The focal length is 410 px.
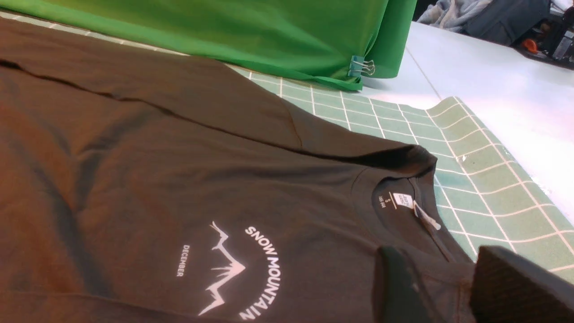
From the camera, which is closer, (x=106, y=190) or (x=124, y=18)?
(x=106, y=190)

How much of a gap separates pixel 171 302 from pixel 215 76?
36.4cm

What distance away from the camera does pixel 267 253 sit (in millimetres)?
319

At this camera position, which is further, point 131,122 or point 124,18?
point 124,18

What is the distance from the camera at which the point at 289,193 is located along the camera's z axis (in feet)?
1.28

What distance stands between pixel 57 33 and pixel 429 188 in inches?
20.67

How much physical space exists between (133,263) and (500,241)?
341 mm

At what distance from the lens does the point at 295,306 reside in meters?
0.29

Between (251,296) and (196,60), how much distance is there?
0.40 meters

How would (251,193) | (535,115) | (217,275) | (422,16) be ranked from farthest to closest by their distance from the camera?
(422,16), (535,115), (251,193), (217,275)

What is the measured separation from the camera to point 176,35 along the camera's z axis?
0.63 metres

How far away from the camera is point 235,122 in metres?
0.47

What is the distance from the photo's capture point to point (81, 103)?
428mm

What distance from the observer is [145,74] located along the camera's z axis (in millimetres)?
515

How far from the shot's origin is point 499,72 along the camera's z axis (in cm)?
89.6

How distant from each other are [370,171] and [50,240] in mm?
305

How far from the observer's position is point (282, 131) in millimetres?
483

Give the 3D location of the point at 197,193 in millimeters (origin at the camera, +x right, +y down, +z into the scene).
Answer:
(-85, 22, 356)

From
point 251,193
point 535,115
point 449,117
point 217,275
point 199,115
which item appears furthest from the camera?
point 535,115

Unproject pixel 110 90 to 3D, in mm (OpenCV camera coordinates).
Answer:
(-206, -88, 459)

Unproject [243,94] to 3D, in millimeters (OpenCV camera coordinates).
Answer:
(-68, -98, 535)

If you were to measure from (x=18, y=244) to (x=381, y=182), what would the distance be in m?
0.33

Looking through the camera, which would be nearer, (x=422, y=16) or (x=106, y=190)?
(x=106, y=190)
